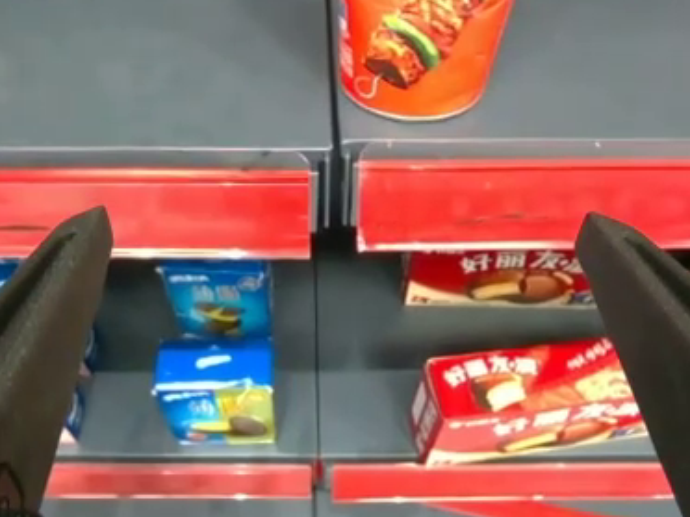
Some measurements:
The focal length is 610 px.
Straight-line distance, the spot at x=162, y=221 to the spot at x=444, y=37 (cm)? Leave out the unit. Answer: 13.0
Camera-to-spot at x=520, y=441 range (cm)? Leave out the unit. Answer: 52.9
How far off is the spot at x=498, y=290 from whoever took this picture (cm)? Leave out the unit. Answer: 64.2
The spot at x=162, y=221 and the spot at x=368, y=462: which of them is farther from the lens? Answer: spot at x=368, y=462
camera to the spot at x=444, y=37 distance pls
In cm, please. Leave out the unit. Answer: 21.5
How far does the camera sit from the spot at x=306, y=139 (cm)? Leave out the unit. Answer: 24.0
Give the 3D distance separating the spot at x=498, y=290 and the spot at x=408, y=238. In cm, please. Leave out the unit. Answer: 41.4
